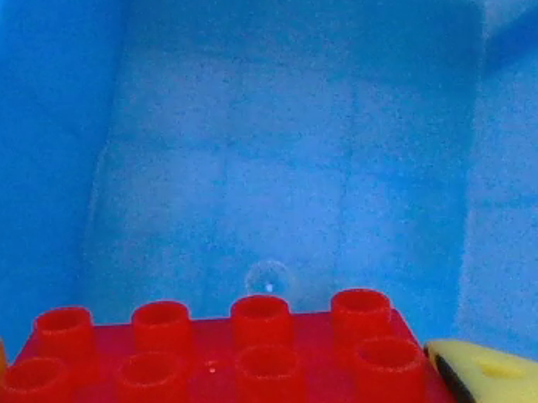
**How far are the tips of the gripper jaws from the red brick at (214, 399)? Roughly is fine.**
About 2 cm straight-line.

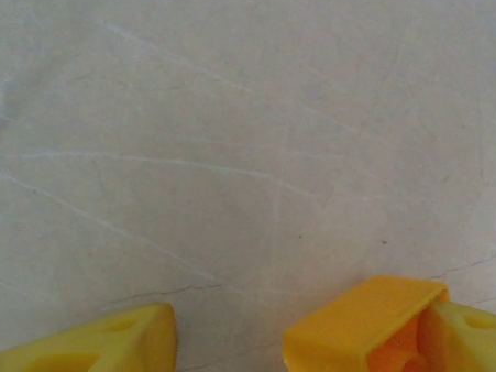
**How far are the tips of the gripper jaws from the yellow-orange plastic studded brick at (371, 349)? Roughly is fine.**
About 2 cm straight-line.

